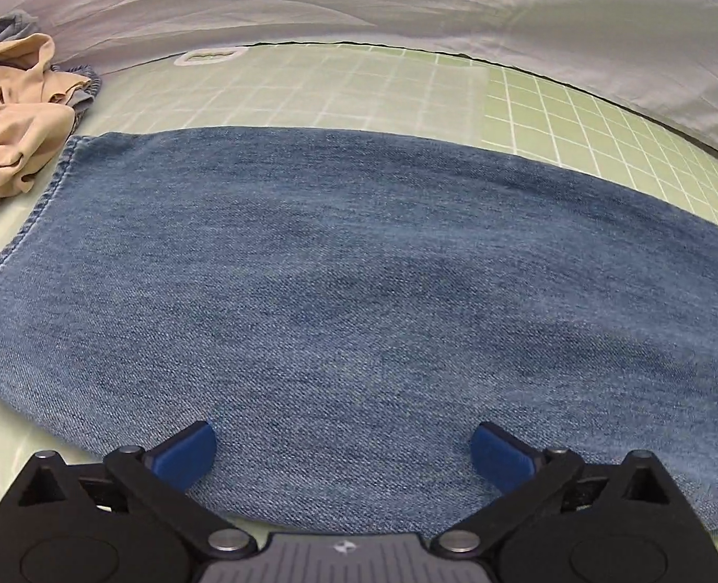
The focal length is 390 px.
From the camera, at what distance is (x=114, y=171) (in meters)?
0.245

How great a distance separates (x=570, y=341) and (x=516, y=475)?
3.31 inches

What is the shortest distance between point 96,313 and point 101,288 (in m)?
0.016

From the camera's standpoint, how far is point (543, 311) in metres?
0.164

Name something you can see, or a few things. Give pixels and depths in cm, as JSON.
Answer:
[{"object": "jeans", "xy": [345, 294], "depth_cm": 17.1}]

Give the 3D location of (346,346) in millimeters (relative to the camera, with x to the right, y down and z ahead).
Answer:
(-5, 23, 159)

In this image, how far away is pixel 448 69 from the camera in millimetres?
355

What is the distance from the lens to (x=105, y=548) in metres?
0.044

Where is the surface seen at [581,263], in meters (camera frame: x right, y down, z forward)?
(0.118, -0.018, 0.183)

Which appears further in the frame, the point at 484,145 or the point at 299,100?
the point at 299,100

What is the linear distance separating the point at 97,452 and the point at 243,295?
0.326 ft

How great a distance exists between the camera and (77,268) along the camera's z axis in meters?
0.187

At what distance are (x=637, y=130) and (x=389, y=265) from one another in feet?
1.245

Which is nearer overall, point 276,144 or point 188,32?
point 276,144

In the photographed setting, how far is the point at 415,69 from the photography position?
1.150 feet

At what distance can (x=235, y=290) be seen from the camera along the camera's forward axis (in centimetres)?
17.5

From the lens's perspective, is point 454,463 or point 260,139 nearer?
point 454,463

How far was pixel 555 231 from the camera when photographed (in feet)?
0.647
